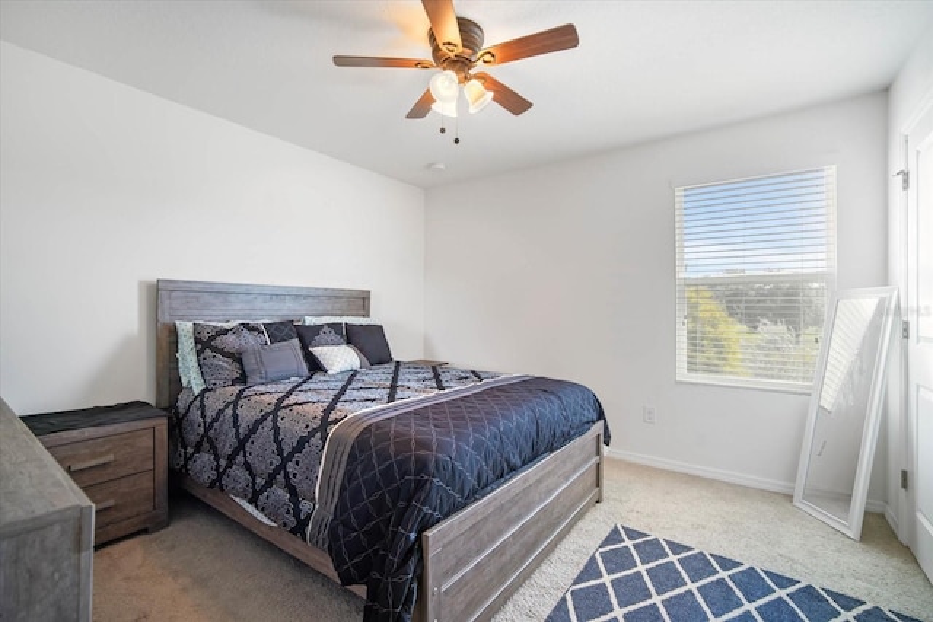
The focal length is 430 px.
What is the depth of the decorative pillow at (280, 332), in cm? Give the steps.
Edge pixels: (266, 333), (296, 329)
True size ≈ 20.6 cm
Size in the image = sqrt((296 - 266)^2 + (333 - 329)^2) = 30 px
Distance from the camera = focal length * true size / size in the image = 430 * 20.6 / 30 = 295.3 cm
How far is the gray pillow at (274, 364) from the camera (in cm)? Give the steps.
Edge pixels: (244, 369), (304, 357)
True size ≈ 37.4 cm
Size in the image = sqrt((304 - 244)^2 + (369 - 357)^2) = 61 px
Distance from the camera = focal length * true size / size in the image = 430 * 37.4 / 61 = 263.6 cm
